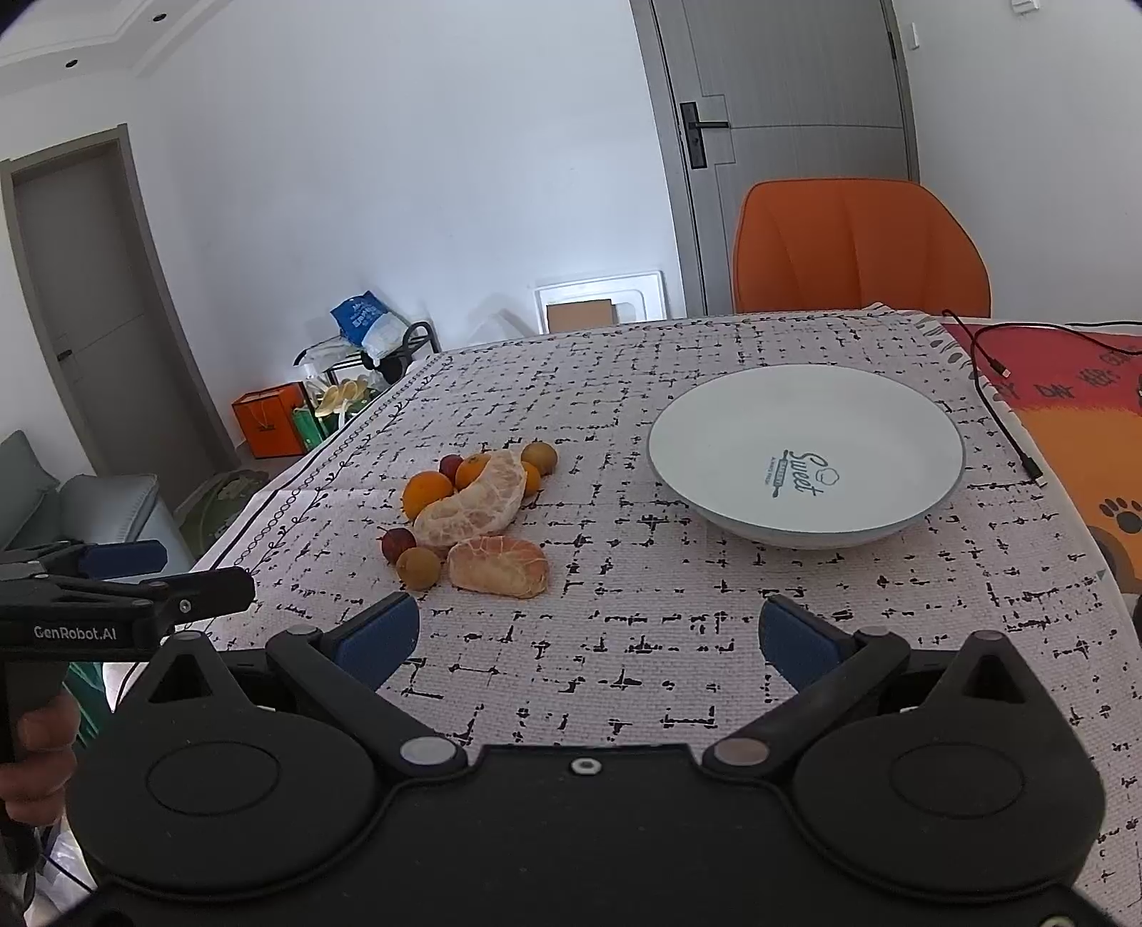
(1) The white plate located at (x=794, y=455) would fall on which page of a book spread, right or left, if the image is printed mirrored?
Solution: left
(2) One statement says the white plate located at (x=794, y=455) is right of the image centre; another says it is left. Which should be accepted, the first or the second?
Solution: the first
